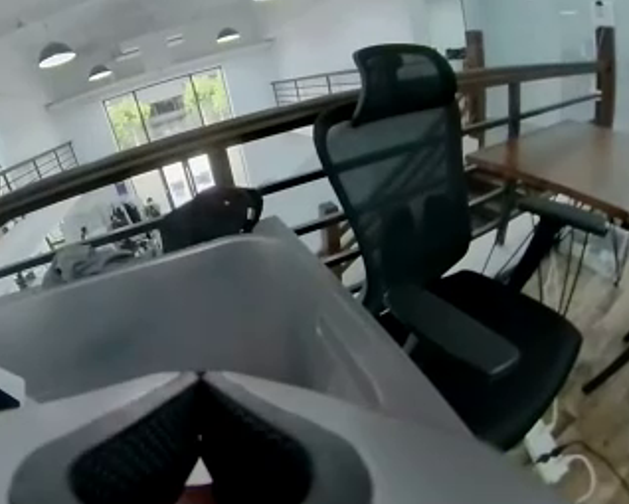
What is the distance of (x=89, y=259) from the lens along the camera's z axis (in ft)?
1.508

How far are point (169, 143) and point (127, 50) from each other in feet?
18.585

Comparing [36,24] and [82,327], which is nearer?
[82,327]

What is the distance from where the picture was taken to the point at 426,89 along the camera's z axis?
71.5 centimetres

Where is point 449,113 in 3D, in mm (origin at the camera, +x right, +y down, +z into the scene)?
(395, -365, 801)

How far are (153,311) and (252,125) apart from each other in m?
0.651

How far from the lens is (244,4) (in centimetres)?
456.9

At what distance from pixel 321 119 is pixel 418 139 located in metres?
0.281

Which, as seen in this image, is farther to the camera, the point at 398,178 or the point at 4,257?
the point at 4,257

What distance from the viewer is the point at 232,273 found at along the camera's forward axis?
254 mm

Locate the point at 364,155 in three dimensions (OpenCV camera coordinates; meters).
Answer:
(0.124, -0.221, 0.700)

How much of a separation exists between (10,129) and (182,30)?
3731mm

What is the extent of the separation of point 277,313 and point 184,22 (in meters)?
6.311

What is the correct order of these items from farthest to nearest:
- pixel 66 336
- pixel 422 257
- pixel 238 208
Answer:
pixel 422 257
pixel 238 208
pixel 66 336

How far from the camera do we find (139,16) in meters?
3.644

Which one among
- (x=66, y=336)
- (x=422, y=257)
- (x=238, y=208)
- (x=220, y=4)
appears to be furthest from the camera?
(x=220, y=4)

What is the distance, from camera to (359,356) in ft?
0.563

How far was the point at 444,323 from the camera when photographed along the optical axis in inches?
19.73

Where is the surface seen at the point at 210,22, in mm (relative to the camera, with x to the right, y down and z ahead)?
(-1682, -4435, 4505)

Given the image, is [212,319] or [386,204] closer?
[212,319]

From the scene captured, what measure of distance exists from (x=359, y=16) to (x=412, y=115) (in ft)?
13.790

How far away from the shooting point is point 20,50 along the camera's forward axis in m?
2.626

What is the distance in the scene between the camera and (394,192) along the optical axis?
2.529 feet
